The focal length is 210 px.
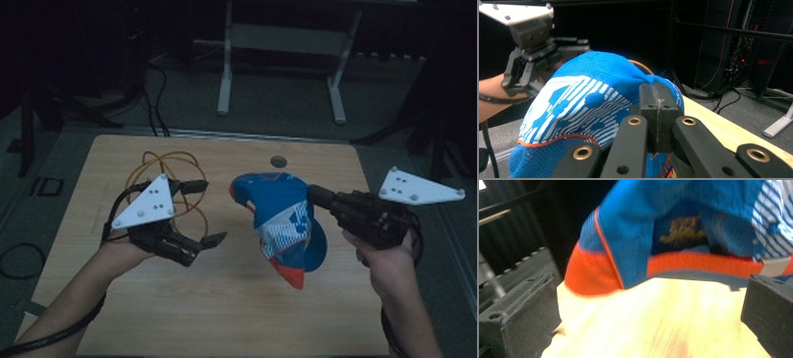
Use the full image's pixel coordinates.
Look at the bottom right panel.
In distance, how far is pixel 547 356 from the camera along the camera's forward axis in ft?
1.433

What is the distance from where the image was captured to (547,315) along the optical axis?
8.5 centimetres

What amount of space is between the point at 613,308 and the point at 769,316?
1.571 feet

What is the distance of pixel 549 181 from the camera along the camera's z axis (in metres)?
1.324

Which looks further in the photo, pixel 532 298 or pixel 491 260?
pixel 491 260

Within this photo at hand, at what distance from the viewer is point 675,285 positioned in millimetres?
580

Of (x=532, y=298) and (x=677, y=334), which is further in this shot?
(x=677, y=334)

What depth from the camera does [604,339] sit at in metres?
0.454

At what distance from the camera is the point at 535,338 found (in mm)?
77

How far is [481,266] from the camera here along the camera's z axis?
154.0 cm

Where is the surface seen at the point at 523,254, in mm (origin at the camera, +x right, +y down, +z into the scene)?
(-1286, -168, 2414)

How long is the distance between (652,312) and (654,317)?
0.72 inches

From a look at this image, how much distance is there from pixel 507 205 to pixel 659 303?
3.678 ft

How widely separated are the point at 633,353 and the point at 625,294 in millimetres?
198

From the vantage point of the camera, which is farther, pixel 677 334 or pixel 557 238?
pixel 557 238

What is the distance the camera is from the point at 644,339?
1.433 feet

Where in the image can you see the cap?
(696, 232)

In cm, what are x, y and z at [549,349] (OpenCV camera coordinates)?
(-18.9, 17.6, 45.4)
